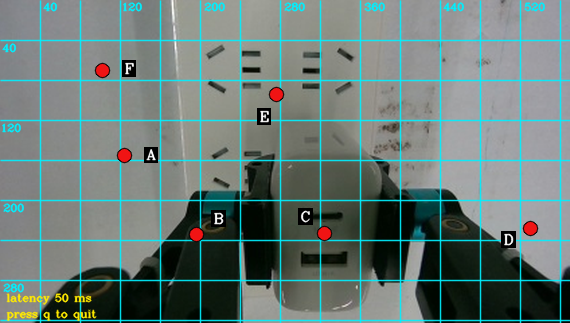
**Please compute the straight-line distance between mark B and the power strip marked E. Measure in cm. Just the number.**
7.4

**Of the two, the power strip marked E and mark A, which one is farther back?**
mark A

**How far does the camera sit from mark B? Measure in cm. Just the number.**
6.8

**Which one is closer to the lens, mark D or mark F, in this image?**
mark F

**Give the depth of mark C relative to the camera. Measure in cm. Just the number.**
8.3

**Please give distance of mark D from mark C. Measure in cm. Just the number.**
18.6

